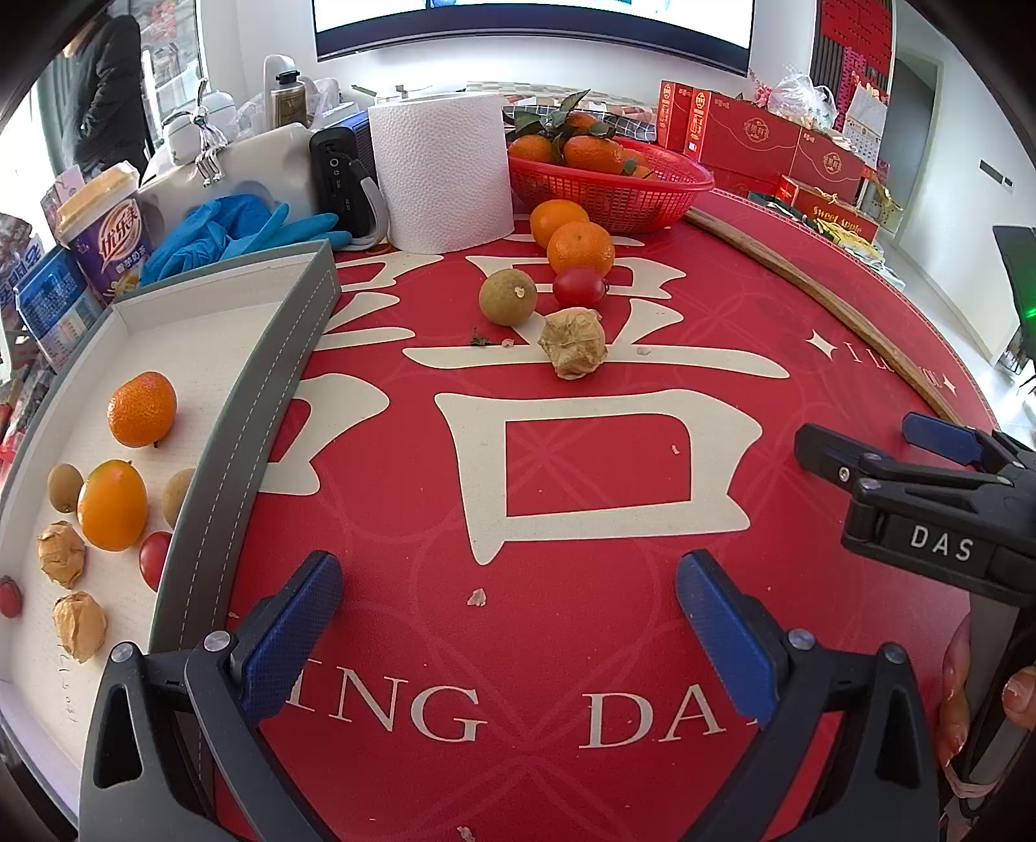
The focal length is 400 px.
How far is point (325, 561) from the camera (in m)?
0.10
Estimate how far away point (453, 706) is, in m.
0.09
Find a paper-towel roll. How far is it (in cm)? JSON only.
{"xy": [440, 150], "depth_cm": 17.2}
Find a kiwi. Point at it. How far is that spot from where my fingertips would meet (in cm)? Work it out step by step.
Where the fingertips would meet: pixel (507, 545), depth ~ 13.1 cm
Kiwi: pixel (509, 291), depth ~ 16.0 cm
Ahead = object depth - fingertip depth = 16.0 - 13.1 = 2.9 cm
Right of the fingertips ~ 0.1 cm
Down from the fingertips ~ -9.9 cm
Straight-line distance = sqrt(ahead**2 + right**2 + down**2) = sqrt(2.9**2 + 0.1**2 + (-9.9)**2) = 10.3 cm
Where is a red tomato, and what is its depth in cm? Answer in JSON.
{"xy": [581, 285], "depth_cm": 17.3}
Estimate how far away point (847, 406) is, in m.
0.15
